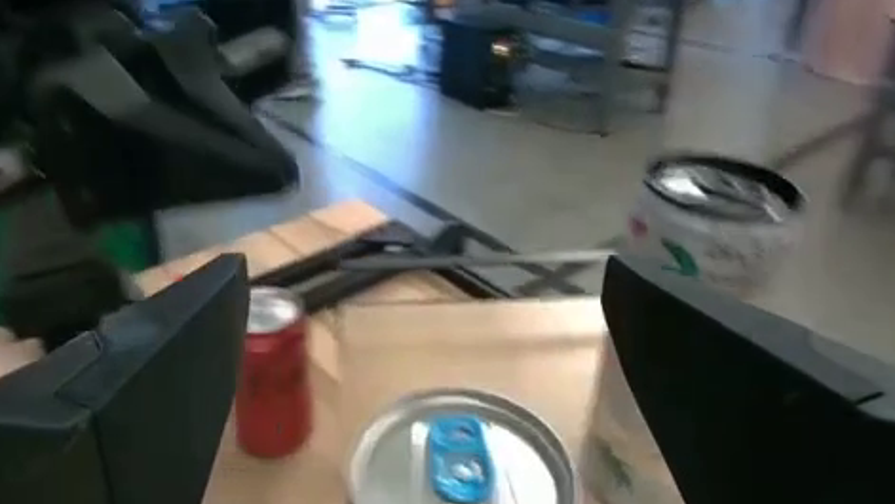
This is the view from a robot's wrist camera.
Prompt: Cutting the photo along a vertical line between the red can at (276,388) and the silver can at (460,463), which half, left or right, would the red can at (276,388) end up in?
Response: left

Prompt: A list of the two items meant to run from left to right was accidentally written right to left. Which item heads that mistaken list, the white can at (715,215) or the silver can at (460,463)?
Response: the white can

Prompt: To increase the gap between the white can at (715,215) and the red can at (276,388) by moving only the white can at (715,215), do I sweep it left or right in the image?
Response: right

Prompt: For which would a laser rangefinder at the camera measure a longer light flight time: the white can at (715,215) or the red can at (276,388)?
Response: the red can

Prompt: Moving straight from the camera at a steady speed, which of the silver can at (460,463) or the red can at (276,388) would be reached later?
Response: the red can

